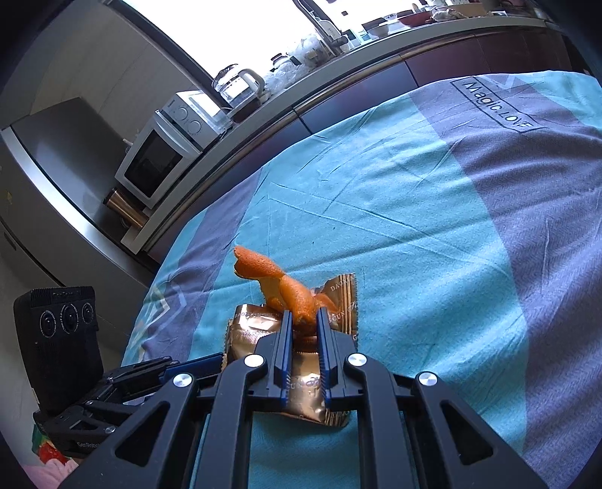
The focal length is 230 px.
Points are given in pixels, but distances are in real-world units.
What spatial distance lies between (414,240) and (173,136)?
813mm

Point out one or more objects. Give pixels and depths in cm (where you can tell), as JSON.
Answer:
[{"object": "white microwave", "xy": [162, 154], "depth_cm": 66.6}, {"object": "wrapper", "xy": [340, 297], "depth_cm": 12.6}, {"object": "steel fridge", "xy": [57, 169]}, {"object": "glass kettle", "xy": [237, 87]}]

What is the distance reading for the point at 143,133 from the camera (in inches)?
23.03

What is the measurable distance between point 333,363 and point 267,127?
0.582 m

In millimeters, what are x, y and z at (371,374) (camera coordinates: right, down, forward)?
(24, 39, 71)

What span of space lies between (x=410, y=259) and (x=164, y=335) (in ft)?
0.955

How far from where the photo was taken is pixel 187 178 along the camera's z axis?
57.3cm

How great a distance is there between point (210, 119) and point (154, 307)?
27.29 inches

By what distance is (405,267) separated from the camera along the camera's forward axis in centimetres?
11.7

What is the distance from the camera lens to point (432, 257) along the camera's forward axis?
109 millimetres

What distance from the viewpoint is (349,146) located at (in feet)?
0.785

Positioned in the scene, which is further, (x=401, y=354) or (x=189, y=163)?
(x=189, y=163)

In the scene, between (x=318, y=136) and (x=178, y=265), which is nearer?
(x=318, y=136)

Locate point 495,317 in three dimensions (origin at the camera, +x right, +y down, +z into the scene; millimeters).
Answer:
(82, 24, 70)

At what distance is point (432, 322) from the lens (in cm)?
8.9

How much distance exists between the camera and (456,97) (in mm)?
166

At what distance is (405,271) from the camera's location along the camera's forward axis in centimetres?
11.5

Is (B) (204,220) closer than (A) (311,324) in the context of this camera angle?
No
